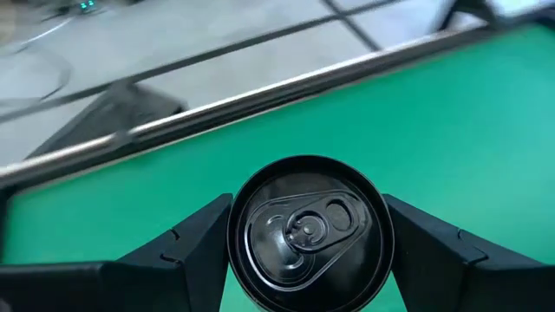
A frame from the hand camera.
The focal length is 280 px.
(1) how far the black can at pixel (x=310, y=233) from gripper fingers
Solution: 0.02 meters, roughly.
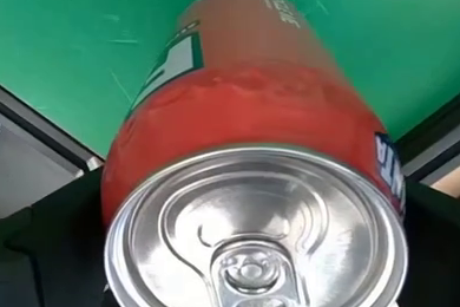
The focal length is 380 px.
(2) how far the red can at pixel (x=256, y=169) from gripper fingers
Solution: 0.05 meters, roughly.
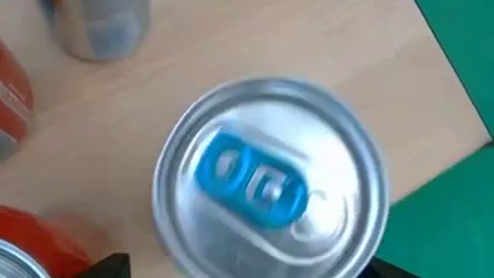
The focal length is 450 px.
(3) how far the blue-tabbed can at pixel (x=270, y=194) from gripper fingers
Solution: 0.02 meters, roughly.
